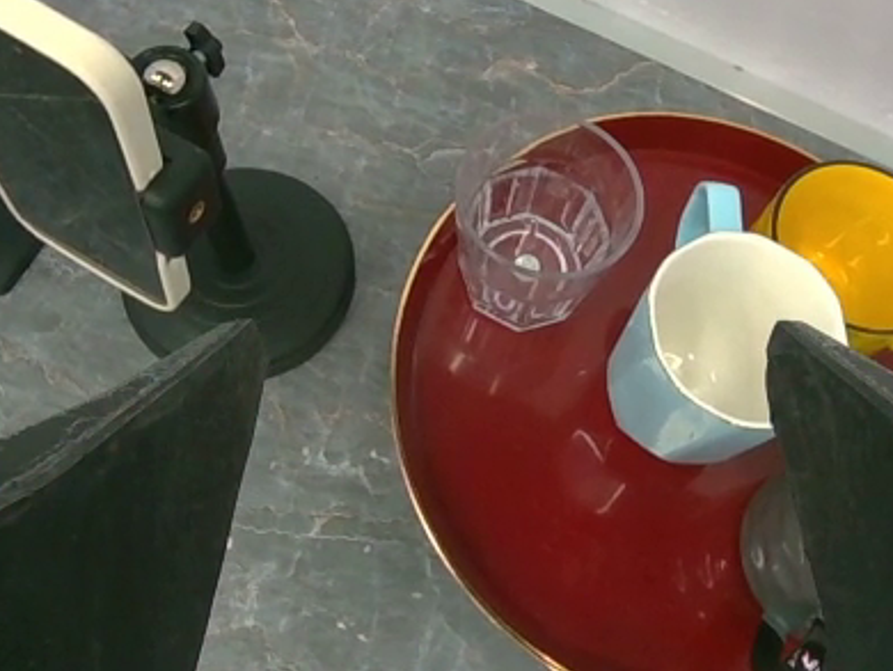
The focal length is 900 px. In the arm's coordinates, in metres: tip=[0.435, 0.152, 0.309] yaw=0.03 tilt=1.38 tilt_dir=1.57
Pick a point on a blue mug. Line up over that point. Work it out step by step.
Blue mug: at (715, 346)
Going straight down, the gripper lands at: (421, 584)
Offset right in the image ≈ 0.134 m
Offset up in the image ≈ 0.104 m
Image right, in the arm's axes = (cos(yaw), sin(yaw)) = (cos(0.03), sin(0.03)) = (1.000, 0.030)
Image up, in the arm's axes = (-sin(yaw), cos(yaw)) = (-0.030, 1.000)
Move = offset right × image right + offset up × image up = 0.134 × (1.000, 0.030) + 0.104 × (-0.030, 1.000) = (0.131, 0.108) m
Target = tip + move = (0.435, 0.152) + (0.131, 0.108) = (0.566, 0.260) m
Distance to move = √(0.131² + 0.108²) = 0.170 m
Already lined up (within 0.02 m)? 0.170 ≥ 0.02, so no
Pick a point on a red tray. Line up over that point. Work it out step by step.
Red tray: at (530, 564)
Going straight down, the gripper lands at: (421, 584)
Offset right in the image ≈ 0.048 m
Offset up in the image ≈ 0.010 m
Image right, in the arm's axes = (cos(yaw), sin(yaw)) = (cos(0.03), sin(0.03)) = (1.000, 0.030)
Image up, in the arm's axes = (-sin(yaw), cos(yaw)) = (-0.030, 1.000)
Move = offset right × image right + offset up × image up = 0.048 × (1.000, 0.030) + 0.010 × (-0.030, 1.000) = (0.048, 0.011) m
Target = tip + move = (0.435, 0.152) + (0.048, 0.011) = (0.483, 0.163) m
Distance to move = √(0.048² + 0.011²) = 0.049 m
Already lined up (within 0.02 m)? 0.049 ≥ 0.02, so no
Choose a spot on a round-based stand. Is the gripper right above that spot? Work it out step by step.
Round-based stand: at (257, 273)
Going straight down, the gripper lands at: (421, 584)
Offset right in the image ≈ -0.087 m
Offset up in the image ≈ 0.138 m
Image right, in the arm's axes = (cos(yaw), sin(yaw)) = (cos(0.03), sin(0.03)) = (1.000, 0.030)
Image up, in the arm's axes = (-sin(yaw), cos(yaw)) = (-0.030, 1.000)
Move = offset right × image right + offset up × image up = -0.087 × (1.000, 0.030) + 0.138 × (-0.030, 1.000) = (-0.091, 0.135) m
Target = tip + move = (0.435, 0.152) + (-0.091, 0.135) = (0.344, 0.287) m
Distance to move = √((-0.091)² + 0.135²) = 0.163 m
Lined up (within 0.02 m)? 0.163 ≥ 0.02, so no
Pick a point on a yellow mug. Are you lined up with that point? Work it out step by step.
Yellow mug: at (859, 246)
Going straight down, the gripper lands at: (421, 584)
Offset right in the image ≈ 0.208 m
Offset up in the image ≈ 0.153 m
Image right, in the arm's axes = (cos(yaw), sin(yaw)) = (cos(0.03), sin(0.03)) = (1.000, 0.030)
Image up, in the arm's axes = (-sin(yaw), cos(yaw)) = (-0.030, 1.000)
Move = offset right × image right + offset up × image up = 0.208 × (1.000, 0.030) + 0.153 × (-0.030, 1.000) = (0.203, 0.159) m
Target = tip + move = (0.435, 0.152) + (0.203, 0.159) = (0.638, 0.311) m
Distance to move = √(0.203² + 0.159²) = 0.258 m
Lined up (within 0.02 m)? 0.258 ≥ 0.02, so no
